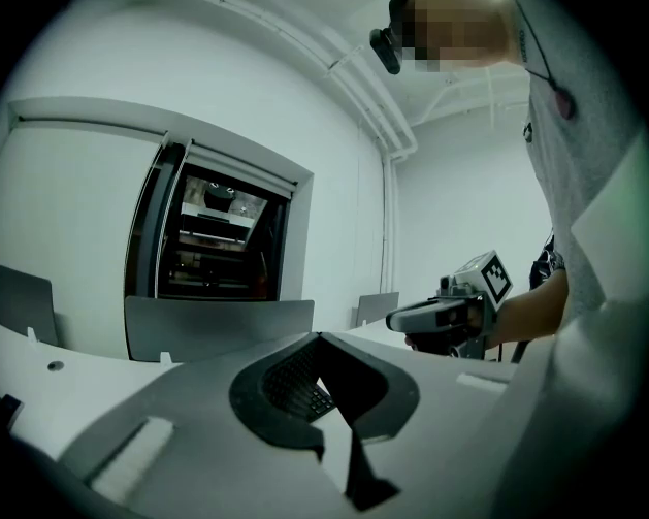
Q: By what amount is the spot at pixel [369, 153] deeper than the spot at pixel [223, 320]? Reply in plain English.
A: It's 103.4 centimeters deeper.
Q: Which is closest to the camera between the spot at pixel [344, 180] and the spot at pixel [294, 269]? Reply in plain English.
A: The spot at pixel [294, 269], I think.
Q: Is the camera more than 410 centimeters away from the spot at pixel [388, 229]? Answer yes or no.
A: No.
Q: What is the distance between the camera and the spot at pixel [367, 313]? Reply in plain English.
A: 119.2 centimeters.
Q: What depth does the camera see the spot at pixel [388, 207] at? Reply in plain English.
A: 171.9 centimeters.
Q: If I drew a straight line from the spot at pixel [369, 153] to the spot at pixel [294, 269], how long would it be? Reply in plain English.
A: That's roughly 159.3 centimeters.
